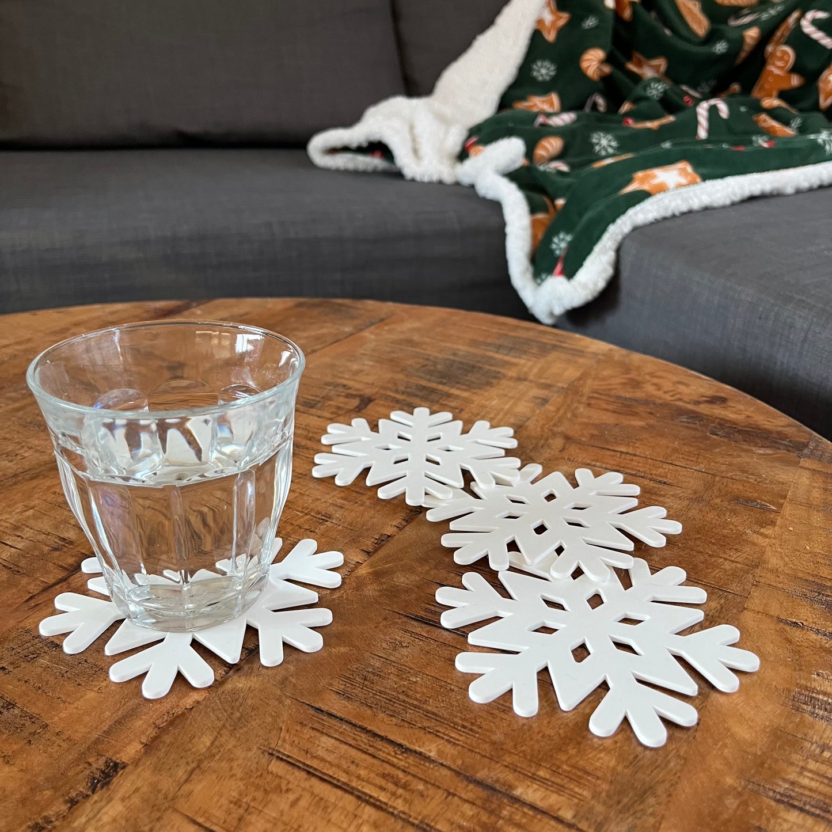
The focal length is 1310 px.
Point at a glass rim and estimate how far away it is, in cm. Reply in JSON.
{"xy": [163, 413], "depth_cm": 38.0}
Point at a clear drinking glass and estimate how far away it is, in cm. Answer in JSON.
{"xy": [174, 460], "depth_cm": 39.9}
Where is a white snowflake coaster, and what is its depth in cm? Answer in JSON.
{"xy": [608, 641], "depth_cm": 40.7}
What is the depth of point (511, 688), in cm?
39.1
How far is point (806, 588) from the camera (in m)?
0.441
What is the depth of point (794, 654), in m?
0.408
